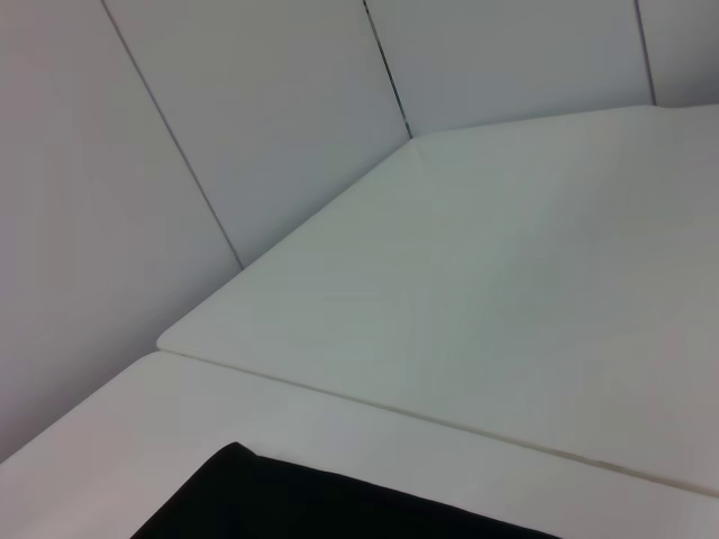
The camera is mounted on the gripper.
### Between point (434, 243) and point (561, 247), which is further from where the shot was taken? Tell me briefly.
Point (434, 243), it's more distant.

### Estimate depth: point (338, 429). In m, please. Tell me briefly.
Around 0.559 meters.

### Please estimate how far point (526, 347) lies from point (261, 395). In m, please. Tell me briefly.
Close to 0.255 meters.

### Point (112, 455) or point (581, 430): which one is nearer the camera? Tell me briefly.
Point (581, 430) is in front.

### Give me the depth of point (261, 395). In m, please. Tell me briefly.
0.650 meters.

### I'm wondering how far point (434, 243) is from point (338, 429). In m, please. Tell me briefly.
Somewhere around 0.301 meters.

### Report the depth value at point (526, 347). In m, please. Tell me briefly.
Roughly 0.557 meters from the viewpoint.

